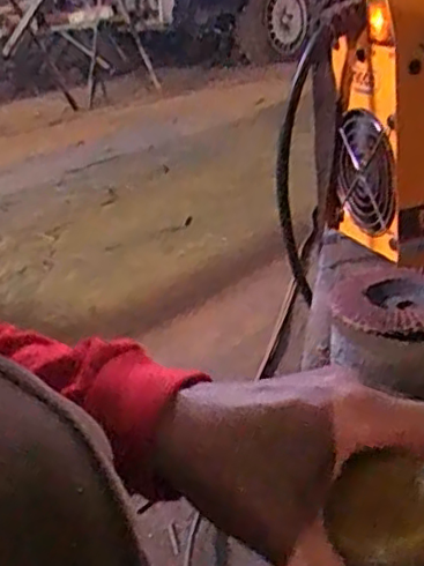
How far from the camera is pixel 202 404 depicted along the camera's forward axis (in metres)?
0.284

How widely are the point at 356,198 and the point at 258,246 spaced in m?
0.931

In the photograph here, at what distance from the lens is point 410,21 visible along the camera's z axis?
43.2cm

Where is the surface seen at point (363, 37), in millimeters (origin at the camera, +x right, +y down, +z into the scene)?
(97, -153, 460)

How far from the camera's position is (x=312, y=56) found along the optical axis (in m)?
0.515

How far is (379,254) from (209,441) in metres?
0.280

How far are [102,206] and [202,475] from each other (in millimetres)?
1889

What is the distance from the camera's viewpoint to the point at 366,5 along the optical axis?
17.49 inches

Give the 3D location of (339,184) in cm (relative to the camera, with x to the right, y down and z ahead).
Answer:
(9.8, -7.5, 54.3)

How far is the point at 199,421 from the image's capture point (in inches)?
10.96

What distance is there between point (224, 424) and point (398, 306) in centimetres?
18.1

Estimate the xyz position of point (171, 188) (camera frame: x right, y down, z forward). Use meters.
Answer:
(-0.105, -0.249, 1.993)

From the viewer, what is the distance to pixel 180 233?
5.480 feet

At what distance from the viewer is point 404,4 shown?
43.4 centimetres

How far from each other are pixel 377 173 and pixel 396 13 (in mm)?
99

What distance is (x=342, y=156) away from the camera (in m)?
0.527

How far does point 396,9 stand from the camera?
1.428 feet
